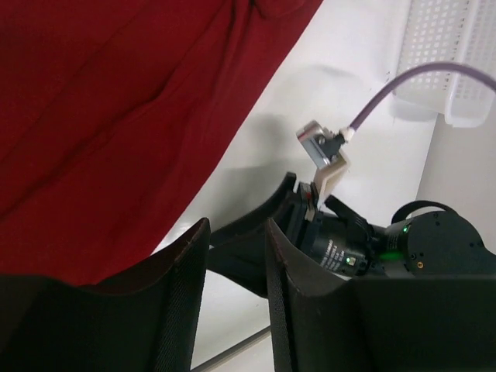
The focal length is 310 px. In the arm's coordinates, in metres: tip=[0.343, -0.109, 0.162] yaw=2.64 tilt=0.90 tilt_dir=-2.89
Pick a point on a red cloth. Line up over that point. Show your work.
Red cloth: at (128, 96)
Spot straight below the gripper: (124, 168)
Gap right in the picture ~ 0.010 m
Gap up in the picture ~ 0.057 m
Picture right, in the arm's axes = (cos(yaw), sin(yaw)) = (cos(2.64), sin(2.64)) = (-0.877, 0.481)
Picture up, in the arm's axes = (-sin(yaw), cos(yaw)) = (-0.481, -0.877)
Move = gap right * picture right + gap up * picture up = 0.010 * (-0.877, 0.481) + 0.057 * (-0.481, -0.877) = (-0.036, -0.045) m
Goal = tip + move = (0.343, -0.109) + (-0.036, -0.045) = (0.307, -0.154) m
Length of the move = sqrt((-0.036)**2 + (-0.045)**2) = 0.058 m
Already lined up (within 0.02 m)? 0.058 >= 0.02, so no
